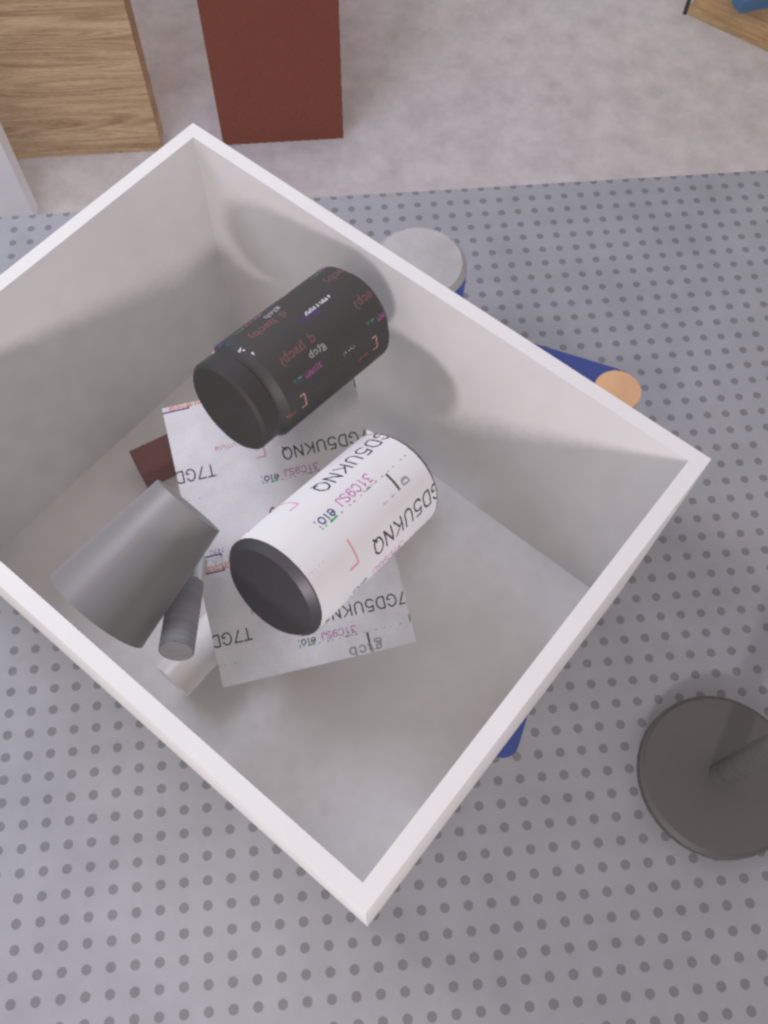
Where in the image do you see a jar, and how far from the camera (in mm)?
(292, 357), 537 mm

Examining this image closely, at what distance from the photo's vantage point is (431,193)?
35.01 inches

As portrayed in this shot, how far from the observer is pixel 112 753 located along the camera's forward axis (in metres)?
0.66

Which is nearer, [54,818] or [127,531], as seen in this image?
[127,531]

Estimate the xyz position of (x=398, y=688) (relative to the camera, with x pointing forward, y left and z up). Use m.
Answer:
(0.680, -0.011, -0.129)

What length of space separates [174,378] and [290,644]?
0.945ft

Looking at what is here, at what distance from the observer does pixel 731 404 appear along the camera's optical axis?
792 millimetres

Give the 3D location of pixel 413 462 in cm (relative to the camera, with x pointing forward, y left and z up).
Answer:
(55.1, -1.7, 2.9)

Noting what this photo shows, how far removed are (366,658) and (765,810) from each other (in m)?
0.29

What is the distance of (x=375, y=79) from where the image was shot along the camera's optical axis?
220.0cm

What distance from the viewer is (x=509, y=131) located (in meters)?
2.13

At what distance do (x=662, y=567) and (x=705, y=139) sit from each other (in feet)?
5.71

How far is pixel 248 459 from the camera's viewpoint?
608 mm

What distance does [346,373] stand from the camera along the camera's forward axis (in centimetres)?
56.8

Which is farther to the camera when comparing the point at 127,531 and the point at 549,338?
the point at 549,338

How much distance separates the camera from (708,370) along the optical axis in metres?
0.81

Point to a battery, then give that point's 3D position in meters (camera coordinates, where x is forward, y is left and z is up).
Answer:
(183, 618), at (0.551, 0.119, -0.063)

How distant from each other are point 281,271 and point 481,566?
0.877 feet
